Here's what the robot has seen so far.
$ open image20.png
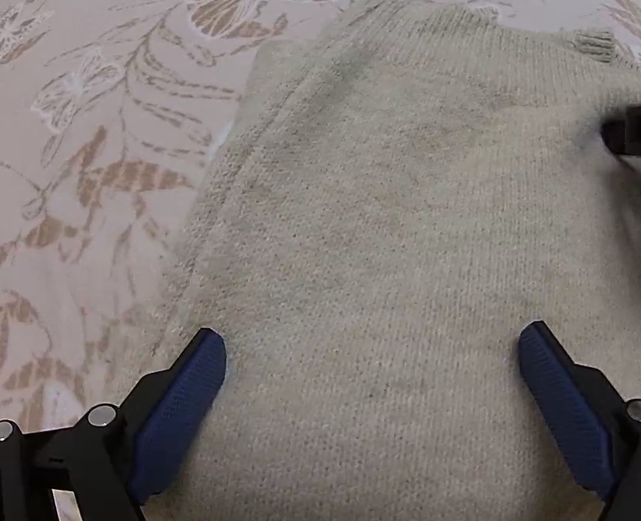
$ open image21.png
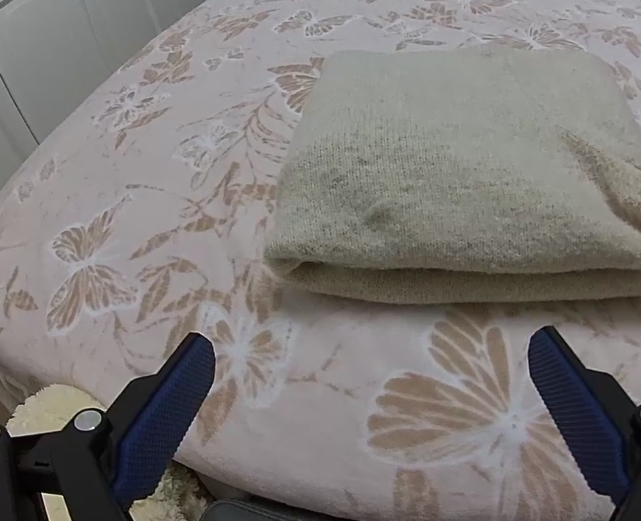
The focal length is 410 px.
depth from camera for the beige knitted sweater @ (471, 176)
19.7 centimeters

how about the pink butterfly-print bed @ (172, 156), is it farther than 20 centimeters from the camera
yep

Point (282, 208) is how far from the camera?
22.1 centimeters

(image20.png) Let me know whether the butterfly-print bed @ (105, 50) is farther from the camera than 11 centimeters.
yep

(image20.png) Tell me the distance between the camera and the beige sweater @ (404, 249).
13.1 centimeters

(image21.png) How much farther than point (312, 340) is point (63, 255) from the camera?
7.9 centimeters

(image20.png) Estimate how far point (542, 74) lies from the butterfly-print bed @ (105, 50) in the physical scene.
27.5 centimeters

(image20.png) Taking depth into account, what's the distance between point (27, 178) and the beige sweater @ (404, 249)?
20.5 centimeters

